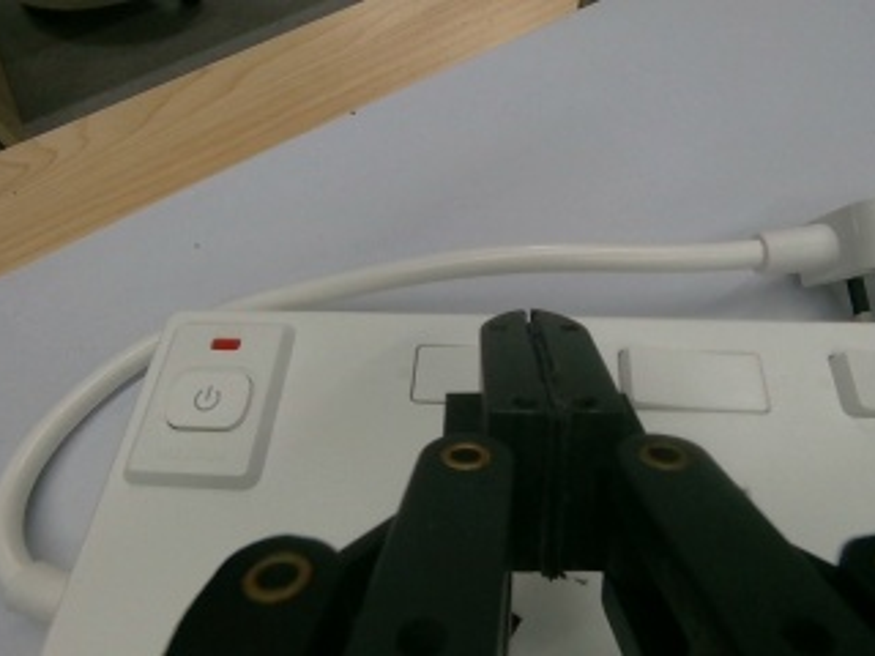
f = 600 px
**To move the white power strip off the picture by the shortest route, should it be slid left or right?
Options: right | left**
right

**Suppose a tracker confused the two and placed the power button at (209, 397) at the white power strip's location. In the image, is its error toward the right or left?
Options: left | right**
right

